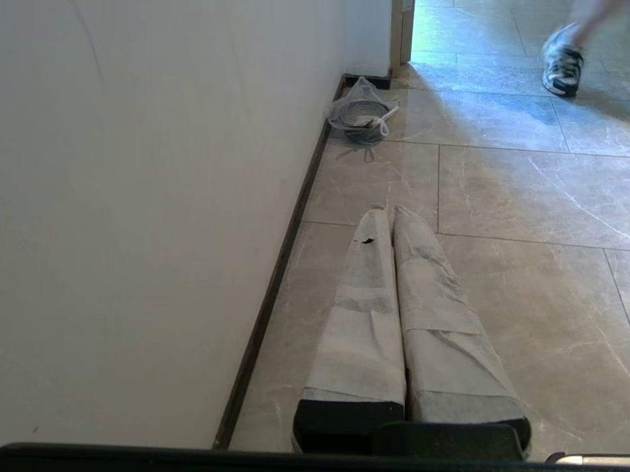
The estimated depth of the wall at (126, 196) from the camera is 1.5 ft.
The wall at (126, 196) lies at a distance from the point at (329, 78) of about 3.6 ft.
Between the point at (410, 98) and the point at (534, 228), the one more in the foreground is the point at (534, 228).
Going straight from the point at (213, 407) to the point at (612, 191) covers 3.9 ft.
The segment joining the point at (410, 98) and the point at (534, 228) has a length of 2.5 ft.
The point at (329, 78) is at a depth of 4.6 ft.
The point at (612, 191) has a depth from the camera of 3.8 ft.
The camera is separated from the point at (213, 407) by 2.4 ft.
